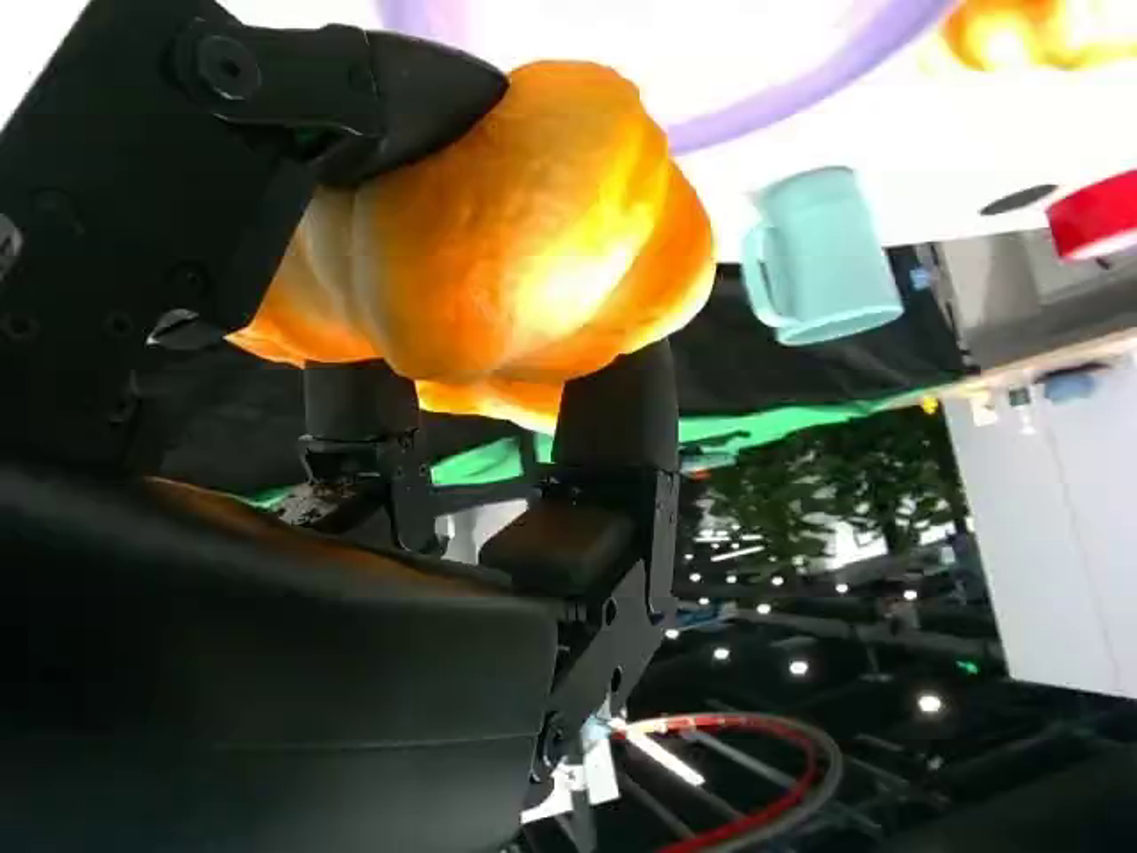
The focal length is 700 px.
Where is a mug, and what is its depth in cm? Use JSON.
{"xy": [819, 279], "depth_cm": 41.5}
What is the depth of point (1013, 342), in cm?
191.7
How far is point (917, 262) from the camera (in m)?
1.085
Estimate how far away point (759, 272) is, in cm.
43.6
